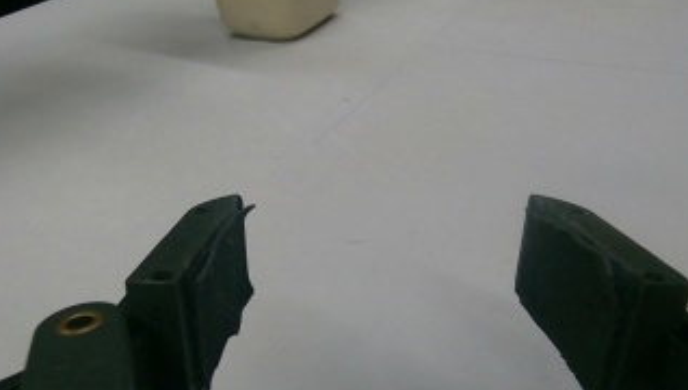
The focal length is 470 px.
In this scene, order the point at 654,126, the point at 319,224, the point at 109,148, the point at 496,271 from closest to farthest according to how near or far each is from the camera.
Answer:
the point at 496,271, the point at 319,224, the point at 654,126, the point at 109,148

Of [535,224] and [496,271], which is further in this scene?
[496,271]

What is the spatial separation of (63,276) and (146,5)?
39.7 cm

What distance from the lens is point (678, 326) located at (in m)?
0.068

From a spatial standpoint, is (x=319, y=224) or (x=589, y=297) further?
(x=319, y=224)

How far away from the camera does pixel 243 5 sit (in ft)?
1.170

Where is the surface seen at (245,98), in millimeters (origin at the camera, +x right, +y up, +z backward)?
(-62, 60, -298)

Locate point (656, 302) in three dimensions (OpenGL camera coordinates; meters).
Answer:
(0.045, -0.016, -0.067)

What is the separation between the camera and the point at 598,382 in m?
0.075

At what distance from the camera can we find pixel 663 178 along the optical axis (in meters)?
0.194

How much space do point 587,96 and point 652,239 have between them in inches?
4.25

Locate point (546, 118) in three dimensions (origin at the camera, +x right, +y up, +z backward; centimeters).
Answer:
(10.2, 3.9, -23.9)

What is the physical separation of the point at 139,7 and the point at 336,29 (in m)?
0.252

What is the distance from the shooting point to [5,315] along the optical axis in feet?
0.585

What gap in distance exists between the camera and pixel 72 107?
32.1cm

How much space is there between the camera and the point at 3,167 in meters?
0.268

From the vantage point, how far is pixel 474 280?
6.48 inches

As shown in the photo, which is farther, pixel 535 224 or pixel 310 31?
pixel 310 31

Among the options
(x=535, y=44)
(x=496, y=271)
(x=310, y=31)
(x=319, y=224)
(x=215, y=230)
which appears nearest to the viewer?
(x=215, y=230)

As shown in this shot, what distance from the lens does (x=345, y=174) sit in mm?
222

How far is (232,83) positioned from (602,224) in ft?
0.900

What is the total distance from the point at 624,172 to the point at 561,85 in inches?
3.17

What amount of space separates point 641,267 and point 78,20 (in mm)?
558
